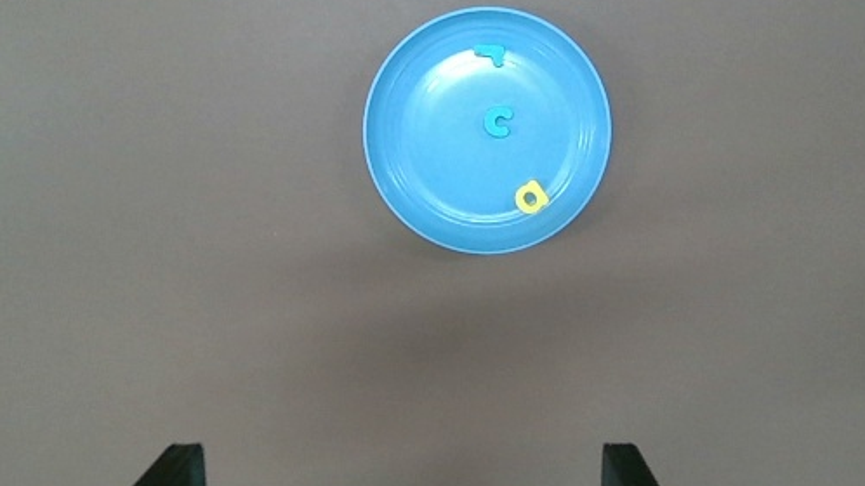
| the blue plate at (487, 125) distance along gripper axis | 40 cm. |
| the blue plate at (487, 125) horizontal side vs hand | Right. |
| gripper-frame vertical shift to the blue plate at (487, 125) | Up by 9 cm. |
